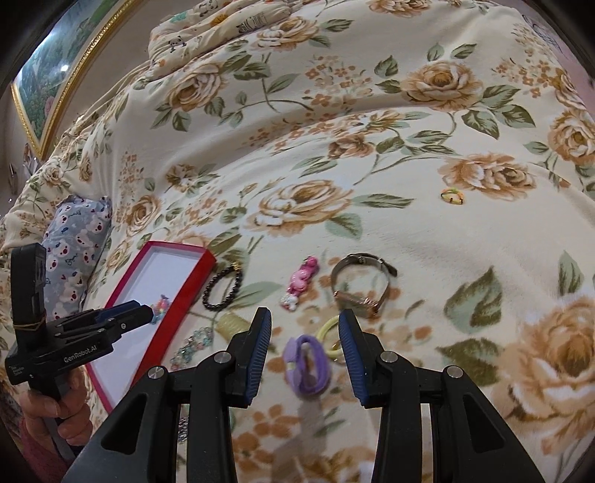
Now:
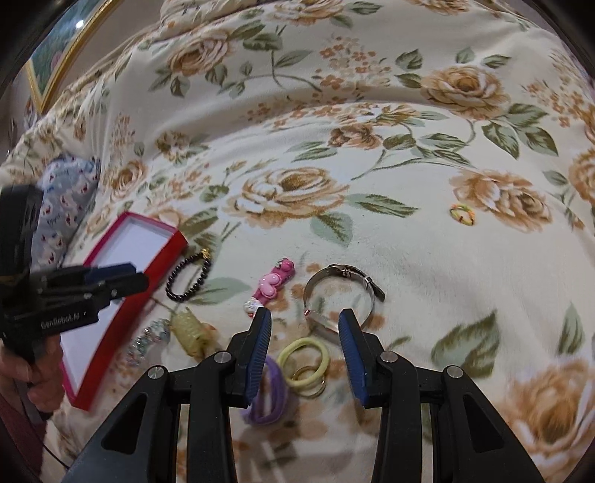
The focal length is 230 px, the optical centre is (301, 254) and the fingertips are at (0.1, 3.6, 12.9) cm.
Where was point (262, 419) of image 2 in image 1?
[311, 389]
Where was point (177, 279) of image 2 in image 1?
[212, 292]
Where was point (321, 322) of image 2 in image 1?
[350, 299]
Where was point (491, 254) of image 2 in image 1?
[482, 224]
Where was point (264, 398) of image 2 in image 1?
[309, 372]
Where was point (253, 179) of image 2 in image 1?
[267, 197]
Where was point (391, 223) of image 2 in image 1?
[393, 214]
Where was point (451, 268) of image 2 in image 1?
[449, 240]
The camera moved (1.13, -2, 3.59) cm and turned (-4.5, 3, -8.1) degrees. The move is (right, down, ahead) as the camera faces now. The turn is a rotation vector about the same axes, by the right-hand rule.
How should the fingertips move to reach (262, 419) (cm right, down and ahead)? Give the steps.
In image 1: (311, 389)
Lens distortion: too large to triangulate
Depth by eye ≈ 12.0 cm
Right of the camera ≈ -2.6 cm
Down from the camera ≈ 10.7 cm
Offset = (right, down, depth) - fingertips = (-2.6, 10.7, 12.0) - (0.1, 3.6, 12.9) = (-2.7, 7.1, -0.9) cm
Between the fingers? no
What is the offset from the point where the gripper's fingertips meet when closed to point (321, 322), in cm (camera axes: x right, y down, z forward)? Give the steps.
In image 1: (350, 299)
Lens distortion: small
Corrected for the turn = (350, 299) rotated by (4.5, -3, 8.1) degrees = (332, 286)
Shift in y = 286 - 322 = -36 px
Pixels from centre = 286 - 254 = 32 px
Depth = (focal length * move down - pixels from centre * move ahead) / shift = (230 * (-2) - 32 * 3.59) / (-36) = (-460 - 114.88) / (-36) = -574.88 / (-36) = 16.0 cm
Right of the camera = (x - centre x) * depth / focal length = (321 - 301) * 16.0 / 230 = 1.4 cm
Down from the camera = (y - centre y) * depth / focal length = (322 - 254) * 16.0 / 230 = 4.7 cm
Offset = (right, down, depth) - fingertips = (1.4, 4.7, 16.0) - (0.1, 3.6, 12.9) = (1.3, 1.1, 3.1) cm
Between the fingers? no
